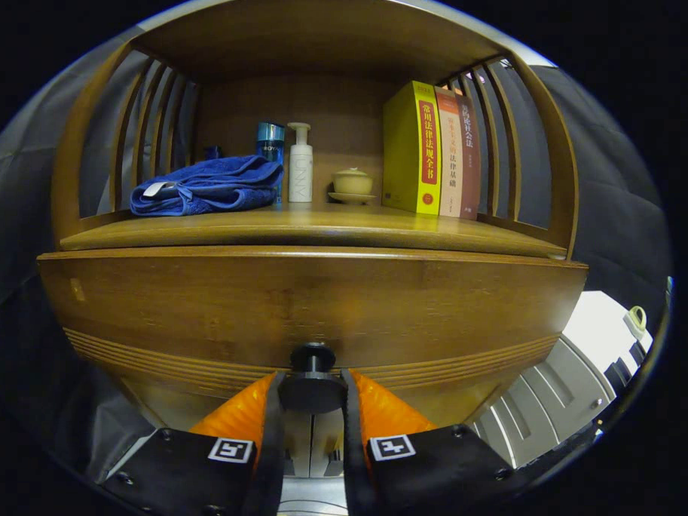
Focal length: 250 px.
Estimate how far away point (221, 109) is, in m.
0.41
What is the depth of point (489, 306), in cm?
16.2
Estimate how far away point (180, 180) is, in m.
0.26
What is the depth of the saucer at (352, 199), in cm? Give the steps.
True span ≈ 7.5 cm
Edge pixels: (331, 197), (370, 199)
Span in the image = √((370 − 331)² + (199 − 197)²) = 39 px
Distance = focal length × true span ÷ span in the image = 250 × 7.5 ÷ 39 = 48.1 cm
